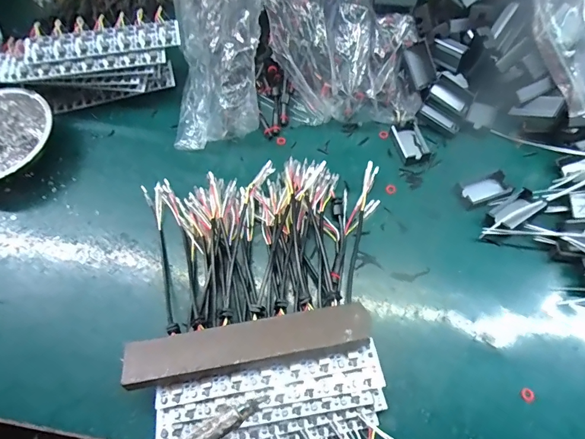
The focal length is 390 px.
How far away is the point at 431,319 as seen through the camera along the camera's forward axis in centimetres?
36.9

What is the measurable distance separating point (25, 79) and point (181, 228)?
252mm

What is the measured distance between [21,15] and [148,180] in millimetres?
306

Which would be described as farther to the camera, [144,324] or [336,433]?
[144,324]

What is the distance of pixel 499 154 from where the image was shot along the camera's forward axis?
1.467 feet

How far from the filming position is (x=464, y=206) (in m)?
0.424

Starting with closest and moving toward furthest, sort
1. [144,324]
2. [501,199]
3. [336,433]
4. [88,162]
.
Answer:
[336,433], [144,324], [501,199], [88,162]

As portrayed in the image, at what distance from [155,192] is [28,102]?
18.8cm

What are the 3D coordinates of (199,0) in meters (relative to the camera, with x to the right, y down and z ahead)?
(-0.118, -0.277, 0.498)

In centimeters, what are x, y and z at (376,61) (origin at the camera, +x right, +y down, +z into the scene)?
(9.7, -18.3, 45.5)

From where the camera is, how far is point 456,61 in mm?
478

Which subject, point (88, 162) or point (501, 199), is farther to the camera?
point (88, 162)

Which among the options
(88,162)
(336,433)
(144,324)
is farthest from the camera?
(88,162)

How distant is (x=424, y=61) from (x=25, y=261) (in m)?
0.489

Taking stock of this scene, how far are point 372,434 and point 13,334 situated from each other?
1.125ft

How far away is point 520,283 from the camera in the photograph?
1.275ft

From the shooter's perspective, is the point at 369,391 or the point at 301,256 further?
the point at 301,256

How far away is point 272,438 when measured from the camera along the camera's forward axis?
321mm

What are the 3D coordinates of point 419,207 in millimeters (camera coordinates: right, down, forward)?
(139, -13, 428)

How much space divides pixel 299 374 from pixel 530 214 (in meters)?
0.276

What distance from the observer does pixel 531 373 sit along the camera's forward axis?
0.342 m

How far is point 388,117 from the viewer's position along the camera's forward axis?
47.2cm

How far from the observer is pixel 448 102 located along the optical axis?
0.480 m
